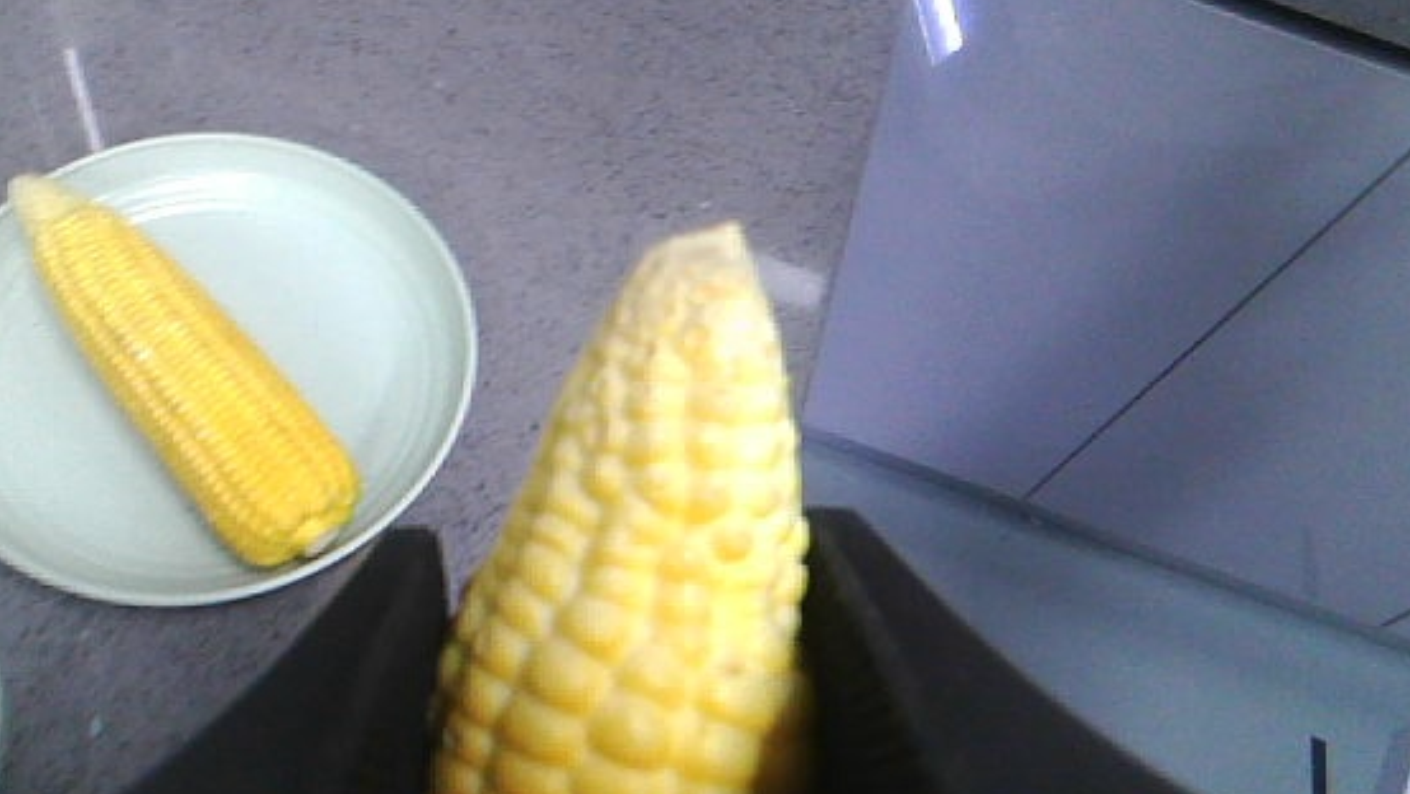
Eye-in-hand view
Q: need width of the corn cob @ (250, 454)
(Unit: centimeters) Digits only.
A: 4.5
